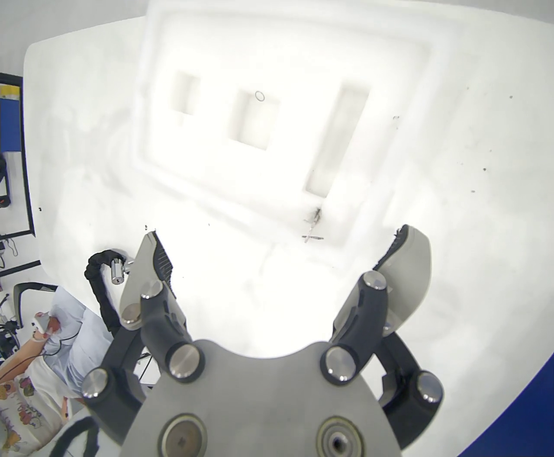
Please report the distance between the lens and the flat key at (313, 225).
Roughly 20 centimetres
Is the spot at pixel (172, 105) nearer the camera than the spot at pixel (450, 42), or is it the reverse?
The spot at pixel (450, 42)
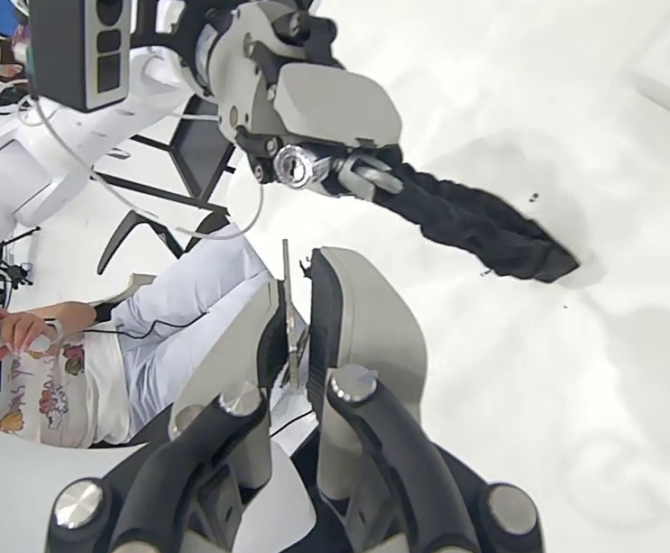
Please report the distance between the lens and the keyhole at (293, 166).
Roughly 20 centimetres
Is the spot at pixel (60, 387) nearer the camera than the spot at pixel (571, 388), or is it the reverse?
The spot at pixel (571, 388)
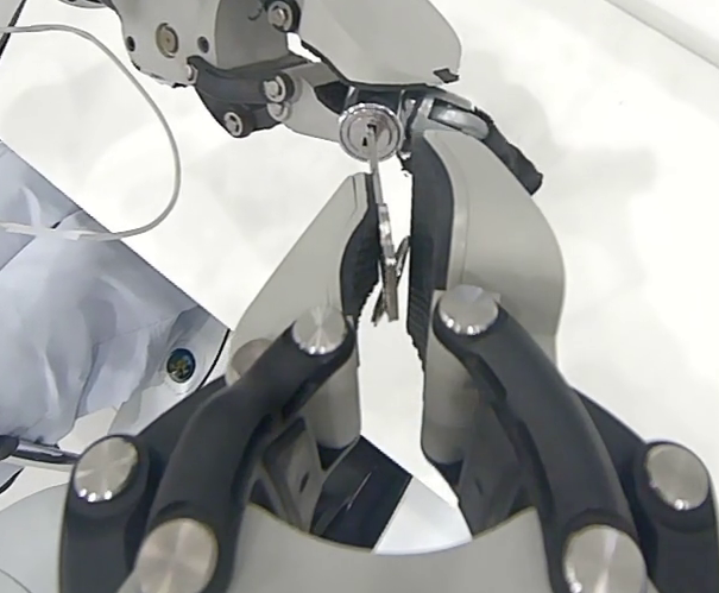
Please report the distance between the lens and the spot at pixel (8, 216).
Roughly 75 centimetres
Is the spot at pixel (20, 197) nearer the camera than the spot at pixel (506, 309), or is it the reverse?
The spot at pixel (506, 309)
